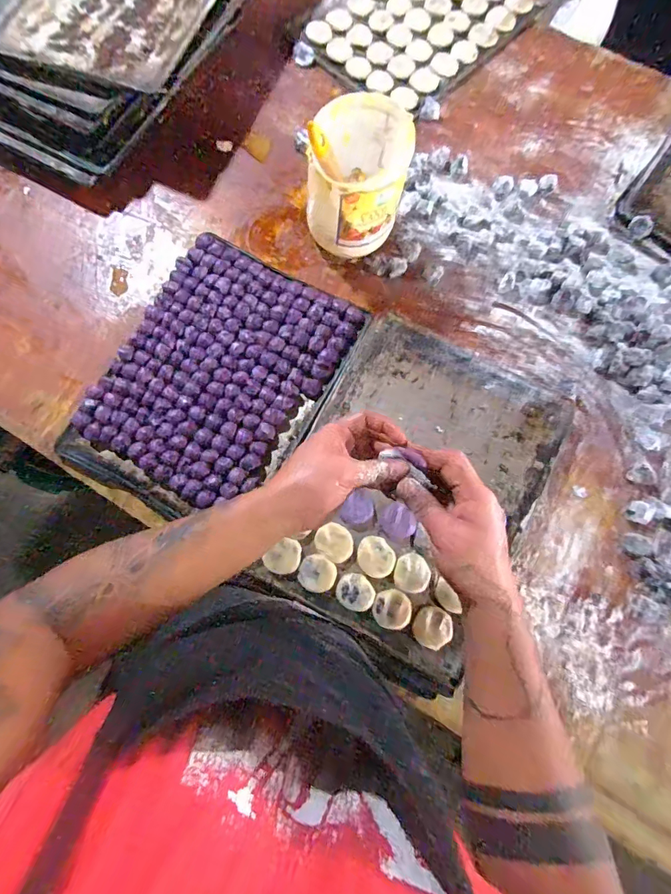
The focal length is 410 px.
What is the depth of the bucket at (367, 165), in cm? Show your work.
Endpoints: (362, 92), (359, 259)
Physical size ≈ 25.9 cm
Size in the image = √((362 - 359)² + (259 - 92)²) = 167 px
Distance from the camera = focal length · physical size / size in the image = 410 · 25.9 / 167 = 63.6 cm
